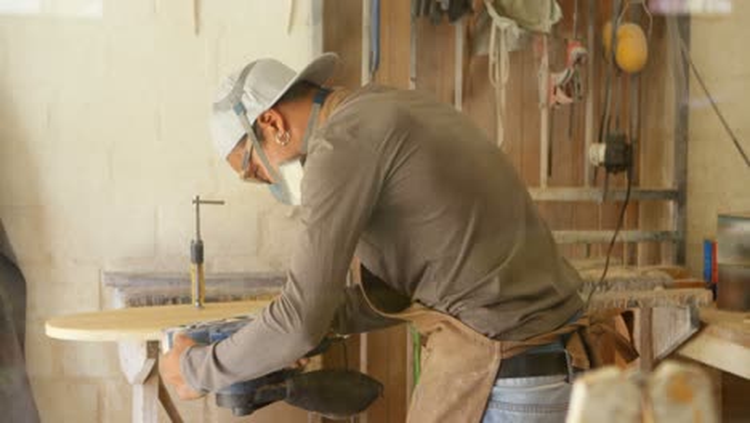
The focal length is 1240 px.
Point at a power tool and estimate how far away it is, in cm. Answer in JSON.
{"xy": [287, 380], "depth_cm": 249.3}
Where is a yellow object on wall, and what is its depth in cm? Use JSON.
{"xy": [627, 47], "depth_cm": 356.2}
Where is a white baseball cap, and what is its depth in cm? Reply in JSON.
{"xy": [258, 95], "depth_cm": 248.5}
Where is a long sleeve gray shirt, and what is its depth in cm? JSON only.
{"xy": [403, 236], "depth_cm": 228.2}
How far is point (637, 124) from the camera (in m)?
3.687
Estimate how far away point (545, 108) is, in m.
3.606
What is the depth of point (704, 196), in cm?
352.6
